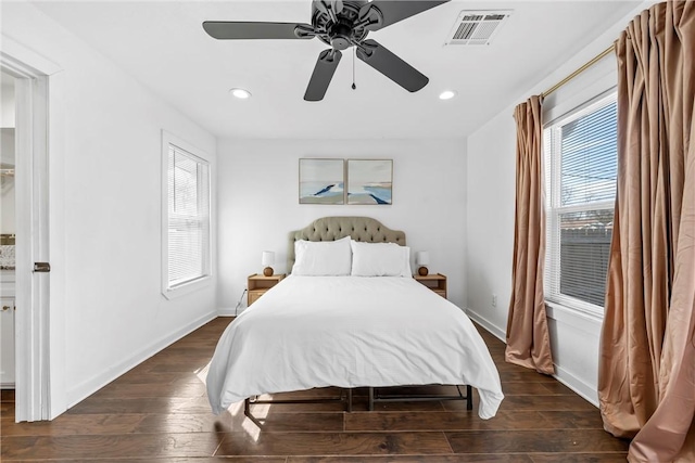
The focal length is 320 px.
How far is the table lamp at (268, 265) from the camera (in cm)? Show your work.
Edge pixels: (268, 250), (267, 276)
Physical size ≈ 32.9 cm
Size in the image = √((268 - 267)² + (276 - 250)²) = 26 px
Distance from the camera = focal length × physical size / size in the image = 320 × 32.9 / 26 = 404.9 cm
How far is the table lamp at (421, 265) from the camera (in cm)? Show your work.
Edge pixels: (422, 251), (422, 276)
Physical size ≈ 32.6 cm
Size in the image = 276 - 251 = 25 px
Distance from the camera = focal length × physical size / size in the image = 320 × 32.6 / 25 = 417.3 cm
